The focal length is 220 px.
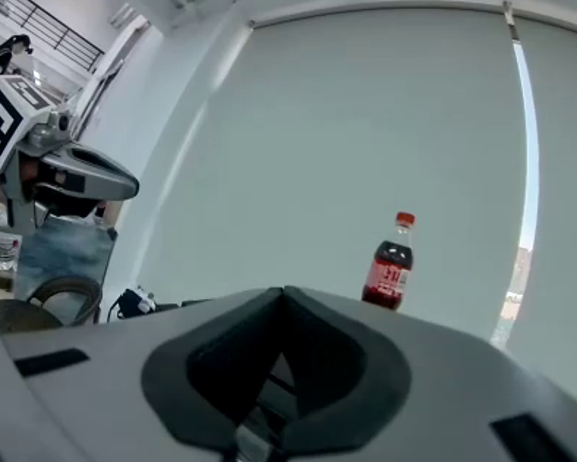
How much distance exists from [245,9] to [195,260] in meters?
1.810

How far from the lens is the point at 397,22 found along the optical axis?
2.511ft

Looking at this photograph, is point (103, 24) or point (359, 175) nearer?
point (359, 175)

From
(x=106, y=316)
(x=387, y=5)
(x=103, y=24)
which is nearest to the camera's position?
(x=387, y=5)

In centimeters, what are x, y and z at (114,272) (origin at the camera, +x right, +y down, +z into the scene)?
(-106.5, 30.3, 119.0)

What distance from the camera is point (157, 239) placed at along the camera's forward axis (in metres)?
1.284

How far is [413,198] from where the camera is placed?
2.345 feet

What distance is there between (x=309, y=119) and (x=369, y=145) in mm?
318

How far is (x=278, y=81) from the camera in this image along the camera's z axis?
3.427ft

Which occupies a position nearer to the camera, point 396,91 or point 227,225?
point 396,91

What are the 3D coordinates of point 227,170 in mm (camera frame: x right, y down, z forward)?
(-321, -308, 1103)

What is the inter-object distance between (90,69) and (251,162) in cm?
628.4

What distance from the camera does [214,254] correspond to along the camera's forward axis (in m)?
1.065

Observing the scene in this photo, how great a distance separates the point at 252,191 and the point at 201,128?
0.672 metres

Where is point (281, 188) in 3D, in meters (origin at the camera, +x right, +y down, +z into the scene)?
(-0.028, -0.183, 0.947)

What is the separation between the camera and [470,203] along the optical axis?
2.057 ft

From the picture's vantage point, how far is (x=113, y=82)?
2.045 m

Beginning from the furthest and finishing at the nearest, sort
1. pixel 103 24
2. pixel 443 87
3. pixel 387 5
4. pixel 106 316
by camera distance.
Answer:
pixel 103 24
pixel 106 316
pixel 387 5
pixel 443 87

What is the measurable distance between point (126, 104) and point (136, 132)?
672 mm

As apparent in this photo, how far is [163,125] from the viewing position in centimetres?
112.3

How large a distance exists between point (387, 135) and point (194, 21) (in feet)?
6.820

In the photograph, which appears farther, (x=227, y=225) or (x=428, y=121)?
(x=227, y=225)

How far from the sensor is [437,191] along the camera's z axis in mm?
680
